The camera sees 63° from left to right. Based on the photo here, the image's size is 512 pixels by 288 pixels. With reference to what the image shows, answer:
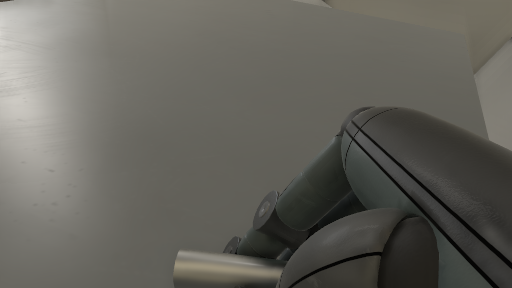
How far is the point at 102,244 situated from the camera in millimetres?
257

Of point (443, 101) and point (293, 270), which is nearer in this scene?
point (293, 270)

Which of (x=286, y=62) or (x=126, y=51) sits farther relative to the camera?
(x=286, y=62)

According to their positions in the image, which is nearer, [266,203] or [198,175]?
[266,203]

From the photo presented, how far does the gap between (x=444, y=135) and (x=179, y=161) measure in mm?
271

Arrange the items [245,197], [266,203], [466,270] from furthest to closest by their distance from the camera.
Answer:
1. [245,197]
2. [266,203]
3. [466,270]

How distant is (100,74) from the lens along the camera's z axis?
0.493 meters

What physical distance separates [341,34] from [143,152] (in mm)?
581

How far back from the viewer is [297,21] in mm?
877

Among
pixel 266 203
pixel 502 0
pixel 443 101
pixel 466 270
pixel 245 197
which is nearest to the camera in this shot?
pixel 466 270

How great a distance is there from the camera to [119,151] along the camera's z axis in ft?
1.152

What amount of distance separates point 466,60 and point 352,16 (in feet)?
1.047

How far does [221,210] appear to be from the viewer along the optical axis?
29.9cm

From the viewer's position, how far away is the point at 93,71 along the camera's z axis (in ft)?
1.635

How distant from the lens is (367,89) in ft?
1.842

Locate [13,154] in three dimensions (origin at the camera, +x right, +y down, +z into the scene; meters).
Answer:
(-0.190, 0.008, 0.328)

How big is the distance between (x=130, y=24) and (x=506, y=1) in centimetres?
151.4

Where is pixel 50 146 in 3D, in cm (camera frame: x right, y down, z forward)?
(-16.9, 0.2, 34.5)

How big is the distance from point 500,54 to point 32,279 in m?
1.802

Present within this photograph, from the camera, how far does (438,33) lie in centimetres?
94.8

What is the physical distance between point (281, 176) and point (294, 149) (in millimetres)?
51

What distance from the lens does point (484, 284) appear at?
6.6 centimetres

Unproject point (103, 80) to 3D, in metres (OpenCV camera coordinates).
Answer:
(-0.174, -0.072, 0.478)
